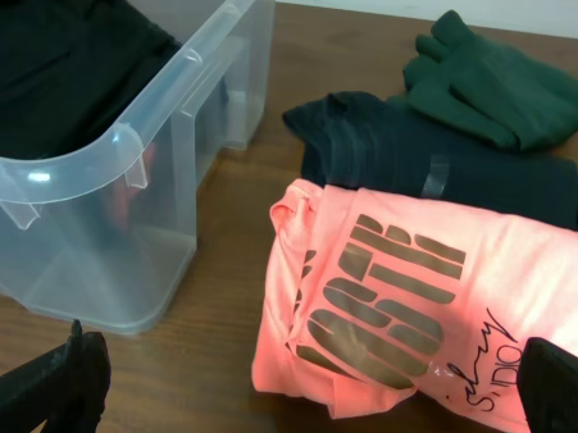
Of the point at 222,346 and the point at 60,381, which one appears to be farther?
the point at 222,346

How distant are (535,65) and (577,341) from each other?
0.868 ft

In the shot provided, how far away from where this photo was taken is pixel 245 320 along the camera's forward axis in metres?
0.244

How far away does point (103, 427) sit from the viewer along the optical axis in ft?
0.669

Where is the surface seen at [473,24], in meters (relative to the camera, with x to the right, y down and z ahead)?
(0.253, -0.263, 0.553)

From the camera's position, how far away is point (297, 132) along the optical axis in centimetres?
33.8

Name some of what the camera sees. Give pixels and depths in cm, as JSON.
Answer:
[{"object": "pink shirt", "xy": [432, 308], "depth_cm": 19.8}]

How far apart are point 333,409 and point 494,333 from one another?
0.272 ft

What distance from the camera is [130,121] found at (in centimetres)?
15.7

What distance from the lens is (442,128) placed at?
1.006 ft

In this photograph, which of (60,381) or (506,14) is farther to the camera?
(506,14)

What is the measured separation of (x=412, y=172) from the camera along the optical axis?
272 mm

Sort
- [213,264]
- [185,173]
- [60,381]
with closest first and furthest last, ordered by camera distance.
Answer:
[60,381]
[185,173]
[213,264]

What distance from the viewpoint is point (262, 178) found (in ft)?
1.061

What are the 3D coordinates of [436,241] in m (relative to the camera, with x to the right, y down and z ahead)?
(0.079, 0.013, 0.219)

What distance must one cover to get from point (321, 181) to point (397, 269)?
100 millimetres

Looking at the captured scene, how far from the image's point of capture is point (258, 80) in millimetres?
330

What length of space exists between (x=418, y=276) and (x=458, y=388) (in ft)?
0.180
